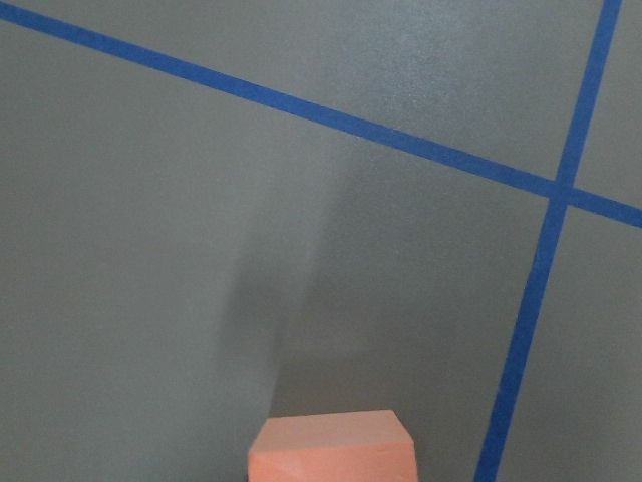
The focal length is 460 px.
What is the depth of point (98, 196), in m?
0.25
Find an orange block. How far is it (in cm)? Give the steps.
Pixel: (353, 446)
Opposite edges: (252, 445), (413, 445)
Span in pixels = 413 - 252 = 161 px
Actual span ≈ 6.3 cm
Distance = focal length * actual span / span in pixels = 460 * 6.3 / 161 = 18.0 cm
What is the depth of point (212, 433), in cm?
23.0
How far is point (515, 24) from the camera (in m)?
0.26
